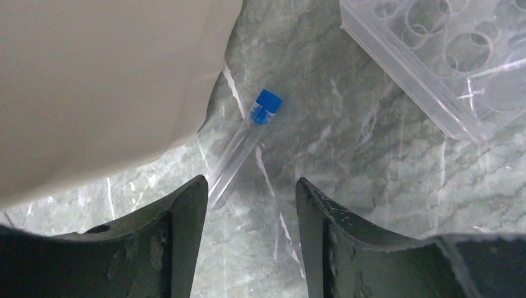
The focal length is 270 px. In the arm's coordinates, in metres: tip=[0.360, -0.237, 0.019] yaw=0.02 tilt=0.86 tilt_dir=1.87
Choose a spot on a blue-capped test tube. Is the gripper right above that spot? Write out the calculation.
Blue-capped test tube: pixel (267, 103)
Where the gripper would land: (258, 178)
Gap right in the picture ≈ 0.009 m
Gap up in the picture ≈ 0.043 m
Picture right, in the arm's axes = (cos(yaw), sin(yaw)) = (cos(0.02), sin(0.02)) = (1.000, 0.020)
Picture up, in the arm's axes = (-sin(yaw), cos(yaw)) = (-0.020, 1.000)
Move = gap right · picture right + gap up · picture up = 0.009 · (1.000, 0.020) + 0.043 · (-0.020, 1.000) = (0.008, 0.043) m
Target = tip + move = (0.360, -0.237) + (0.008, 0.043) = (0.368, -0.194) m
Distance to move = √(0.008² + 0.043²) = 0.044 m
Lined up (within 0.02 m)? 0.044 ≥ 0.02, so no
